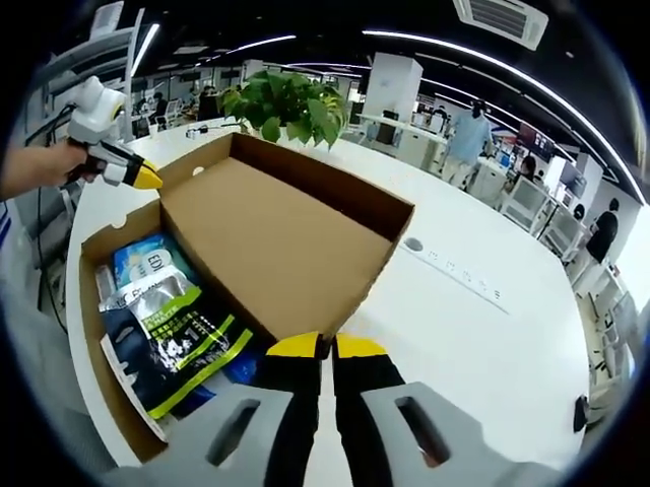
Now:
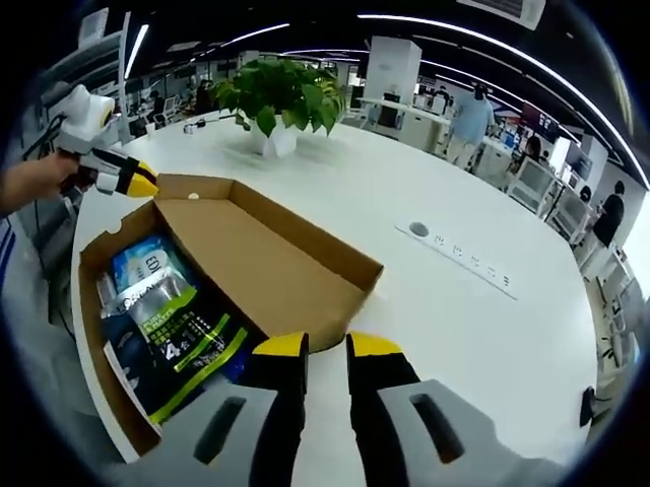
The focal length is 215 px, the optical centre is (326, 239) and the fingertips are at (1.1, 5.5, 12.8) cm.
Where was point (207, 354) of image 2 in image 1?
[210, 353]
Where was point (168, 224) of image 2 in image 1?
[172, 221]
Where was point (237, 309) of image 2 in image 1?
[242, 309]
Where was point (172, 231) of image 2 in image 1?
[176, 229]
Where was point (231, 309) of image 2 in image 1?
[235, 309]
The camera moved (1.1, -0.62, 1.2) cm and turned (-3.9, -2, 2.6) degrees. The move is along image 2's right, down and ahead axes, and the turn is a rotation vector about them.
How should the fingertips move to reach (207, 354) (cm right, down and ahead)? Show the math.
Same point in image 1: (210, 353)
Lens distortion: too large to triangulate
Depth by eye ≈ 13.0 cm
Right of the camera ≈ -9.3 cm
Down from the camera ≈ 9.0 cm
Offset = (right, down, depth) - fingertips = (-9.3, 9.0, 13.0) - (1.1, 5.5, 12.8) = (-10.4, 3.5, 0.2) cm
Would the fingertips close on that exact spot? no
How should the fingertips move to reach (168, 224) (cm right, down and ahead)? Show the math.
Same point in image 1: (172, 221)
Lens distortion: too large to triangulate
Depth by eye ≈ 20.6 cm
Right of the camera ≈ -19.0 cm
Down from the camera ≈ -1.8 cm
Offset = (right, down, depth) - fingertips = (-19.0, -1.8, 20.6) - (1.1, 5.5, 12.8) = (-20.1, -7.3, 7.8) cm
Would the fingertips close on that exact spot? no
